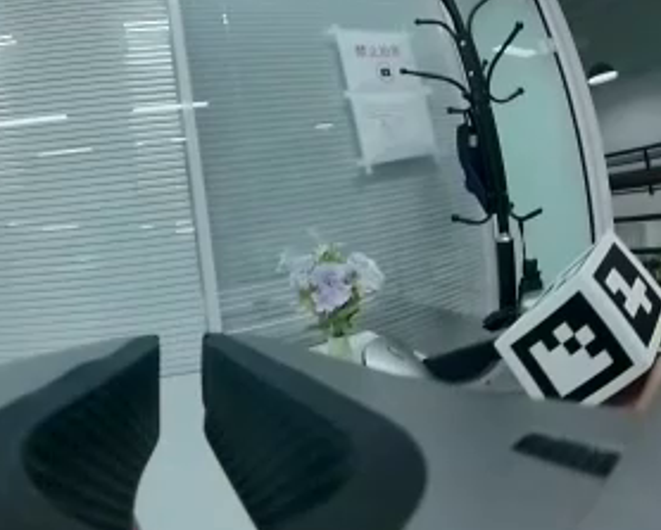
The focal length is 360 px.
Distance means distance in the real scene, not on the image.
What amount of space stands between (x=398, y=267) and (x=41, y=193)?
3.556 ft

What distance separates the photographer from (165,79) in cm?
79.8

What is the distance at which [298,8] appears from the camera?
97.0 centimetres

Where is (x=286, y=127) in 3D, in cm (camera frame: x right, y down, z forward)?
(-10.9, -39.2, 99.3)

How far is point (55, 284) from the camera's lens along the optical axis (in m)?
0.73

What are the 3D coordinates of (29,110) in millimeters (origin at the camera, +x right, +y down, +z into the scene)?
(-745, -372, 626)

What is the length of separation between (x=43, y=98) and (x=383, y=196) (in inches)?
41.51

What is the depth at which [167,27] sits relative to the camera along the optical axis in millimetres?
778

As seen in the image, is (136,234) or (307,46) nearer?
(136,234)

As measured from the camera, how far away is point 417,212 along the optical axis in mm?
1252

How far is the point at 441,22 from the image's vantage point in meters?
1.00

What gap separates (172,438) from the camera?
652 millimetres

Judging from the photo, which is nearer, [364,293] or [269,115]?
[364,293]

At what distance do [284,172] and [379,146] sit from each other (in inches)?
13.16

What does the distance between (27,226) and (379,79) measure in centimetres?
115.7

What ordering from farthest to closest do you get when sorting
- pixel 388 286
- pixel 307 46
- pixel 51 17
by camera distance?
pixel 388 286
pixel 307 46
pixel 51 17

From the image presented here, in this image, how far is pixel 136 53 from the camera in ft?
2.45

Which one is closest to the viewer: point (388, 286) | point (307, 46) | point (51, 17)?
point (51, 17)

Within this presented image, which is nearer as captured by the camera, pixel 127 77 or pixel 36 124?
pixel 36 124

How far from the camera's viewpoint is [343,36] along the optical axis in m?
1.05

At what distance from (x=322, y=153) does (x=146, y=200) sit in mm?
534

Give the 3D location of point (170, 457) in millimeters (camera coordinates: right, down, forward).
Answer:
(-253, 362, 597)

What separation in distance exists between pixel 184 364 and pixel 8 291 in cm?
51.2
